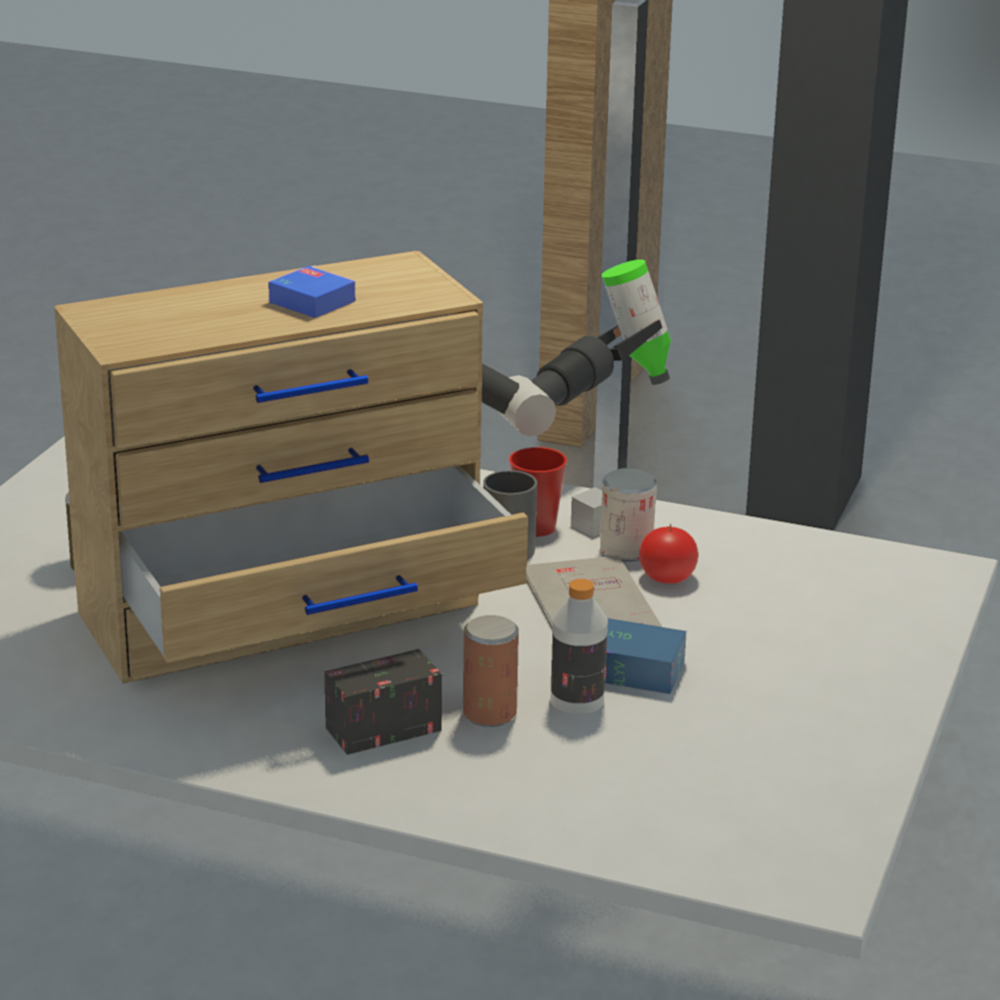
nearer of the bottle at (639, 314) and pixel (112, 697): pixel (112, 697)
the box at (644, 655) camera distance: 2.80 m
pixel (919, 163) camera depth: 7.12 m
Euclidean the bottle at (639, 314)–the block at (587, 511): 0.36 m
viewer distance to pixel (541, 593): 3.00 m
